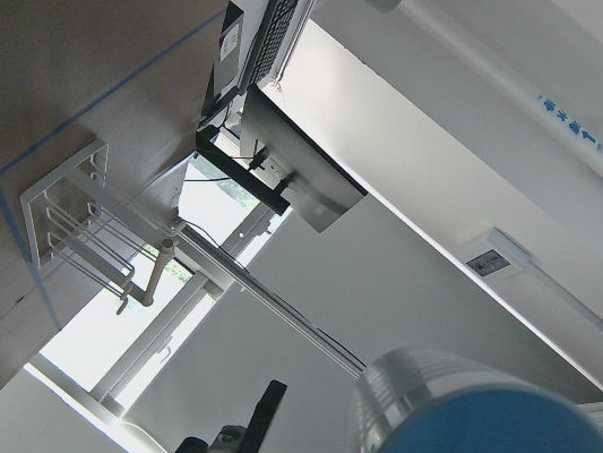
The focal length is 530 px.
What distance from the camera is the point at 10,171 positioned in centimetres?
58.6

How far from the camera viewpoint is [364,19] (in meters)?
2.385

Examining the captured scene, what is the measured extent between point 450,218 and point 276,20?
1750 mm

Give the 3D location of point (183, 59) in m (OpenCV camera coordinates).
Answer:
(-0.171, -0.243, 0.766)

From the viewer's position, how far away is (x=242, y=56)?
1317mm

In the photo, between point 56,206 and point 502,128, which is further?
point 502,128

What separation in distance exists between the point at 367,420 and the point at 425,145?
7.797 feet

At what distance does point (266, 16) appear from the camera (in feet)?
4.071

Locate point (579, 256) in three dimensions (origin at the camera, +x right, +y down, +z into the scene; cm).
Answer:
(128.0, 13.8, 238.8)

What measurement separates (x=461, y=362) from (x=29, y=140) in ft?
1.743

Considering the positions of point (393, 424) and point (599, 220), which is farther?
point (599, 220)

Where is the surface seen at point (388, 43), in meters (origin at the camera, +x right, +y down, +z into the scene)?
(0.398, -0.836, 2.379)

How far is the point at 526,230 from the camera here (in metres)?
2.471

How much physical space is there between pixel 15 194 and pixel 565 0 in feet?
8.080

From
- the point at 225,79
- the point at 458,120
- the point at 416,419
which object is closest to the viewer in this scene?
the point at 416,419

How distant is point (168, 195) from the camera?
122.0 centimetres

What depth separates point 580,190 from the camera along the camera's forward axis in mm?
2410

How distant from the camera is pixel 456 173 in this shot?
97.41 inches

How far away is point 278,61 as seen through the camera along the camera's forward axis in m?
1.627

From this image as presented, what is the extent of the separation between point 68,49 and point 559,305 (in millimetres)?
2691

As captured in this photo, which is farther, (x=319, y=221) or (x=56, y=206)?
(x=319, y=221)

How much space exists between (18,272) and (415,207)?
2.317 metres

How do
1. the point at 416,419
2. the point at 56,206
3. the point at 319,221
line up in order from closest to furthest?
the point at 416,419 < the point at 56,206 < the point at 319,221
